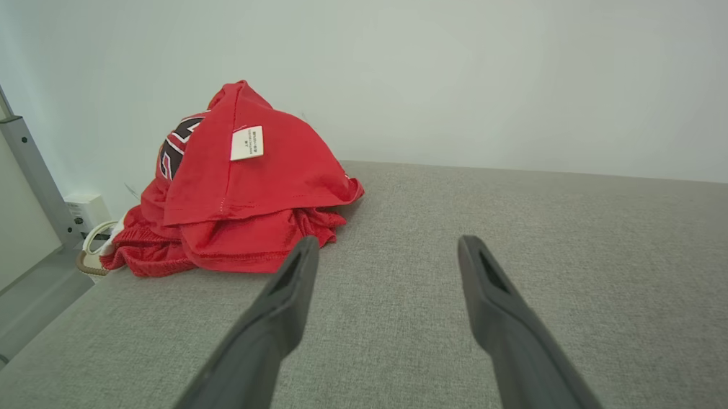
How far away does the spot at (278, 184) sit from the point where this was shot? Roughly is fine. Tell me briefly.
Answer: The distance from the camera to the spot at (278, 184) is 32 centimeters.
